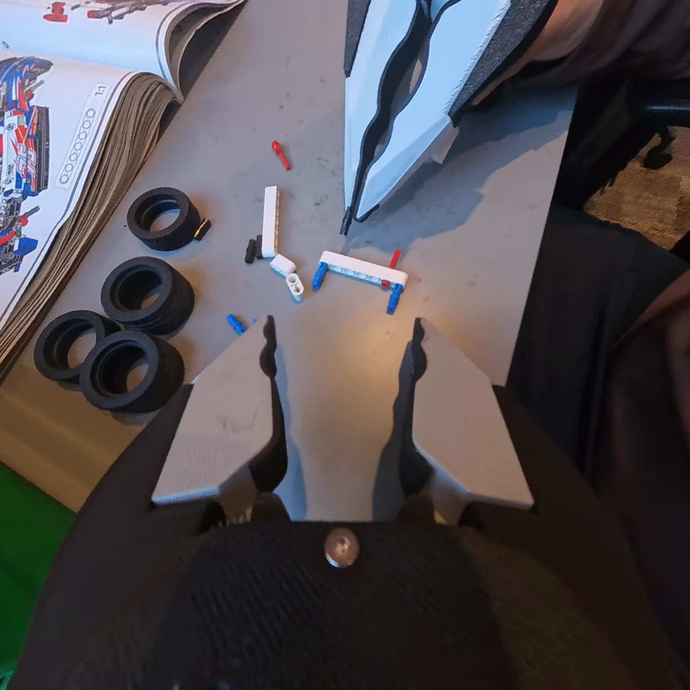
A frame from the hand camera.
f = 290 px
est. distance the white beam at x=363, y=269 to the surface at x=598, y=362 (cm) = 20
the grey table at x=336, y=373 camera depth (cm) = 16
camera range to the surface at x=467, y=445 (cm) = 7
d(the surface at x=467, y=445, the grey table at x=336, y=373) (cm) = 10
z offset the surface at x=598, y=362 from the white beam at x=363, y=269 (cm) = 5
